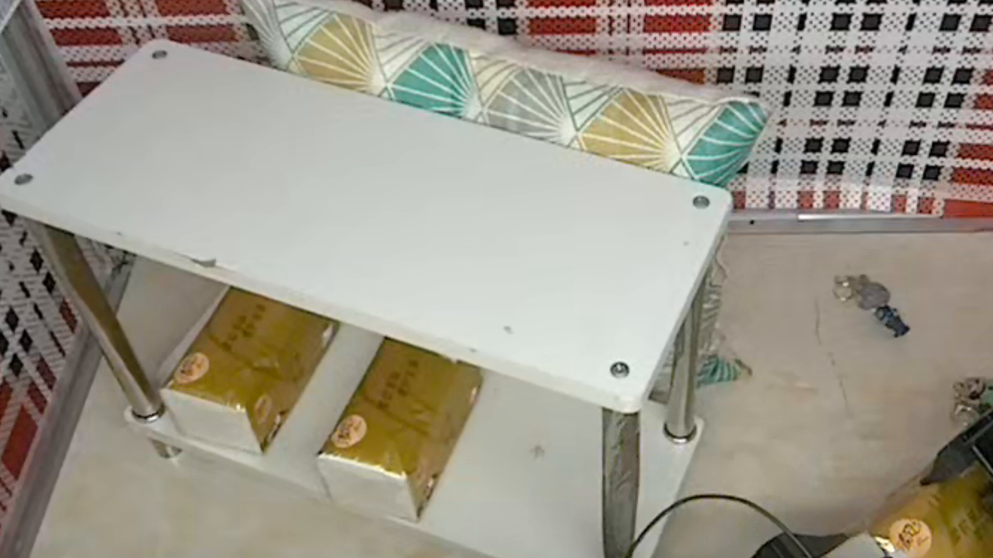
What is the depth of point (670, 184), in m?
0.781
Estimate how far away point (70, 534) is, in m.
0.994
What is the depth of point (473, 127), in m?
0.834
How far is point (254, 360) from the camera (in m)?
0.946
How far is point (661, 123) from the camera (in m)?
0.792
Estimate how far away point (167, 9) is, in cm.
106.8
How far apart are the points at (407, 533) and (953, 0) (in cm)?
73.0
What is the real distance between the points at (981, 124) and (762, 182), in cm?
24.7
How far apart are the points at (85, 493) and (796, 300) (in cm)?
74.4
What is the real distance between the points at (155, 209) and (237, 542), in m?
0.377
